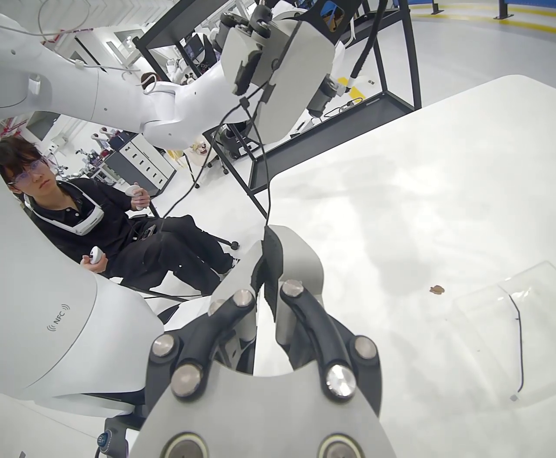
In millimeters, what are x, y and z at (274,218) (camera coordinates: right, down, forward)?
(6, -14, 453)

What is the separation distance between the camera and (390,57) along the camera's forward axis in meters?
2.13

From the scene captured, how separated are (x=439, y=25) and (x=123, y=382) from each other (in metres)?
3.94

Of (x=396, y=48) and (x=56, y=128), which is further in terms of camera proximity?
(x=56, y=128)

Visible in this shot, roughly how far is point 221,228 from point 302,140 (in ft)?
2.69

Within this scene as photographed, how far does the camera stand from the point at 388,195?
354mm

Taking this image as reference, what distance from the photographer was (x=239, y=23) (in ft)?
0.38

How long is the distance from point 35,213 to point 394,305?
113.2 cm

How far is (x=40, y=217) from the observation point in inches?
29.15

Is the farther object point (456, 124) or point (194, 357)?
point (456, 124)

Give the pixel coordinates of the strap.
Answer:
[268,186]

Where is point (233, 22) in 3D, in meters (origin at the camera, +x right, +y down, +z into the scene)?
(-0.022, -0.121, 0.118)

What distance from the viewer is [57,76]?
28.8 cm

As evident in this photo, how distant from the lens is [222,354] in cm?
7.0

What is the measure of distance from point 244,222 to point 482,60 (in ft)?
7.28

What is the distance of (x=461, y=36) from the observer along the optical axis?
70.93 inches

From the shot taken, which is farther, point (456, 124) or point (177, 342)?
point (456, 124)

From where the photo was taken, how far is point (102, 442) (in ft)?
1.81
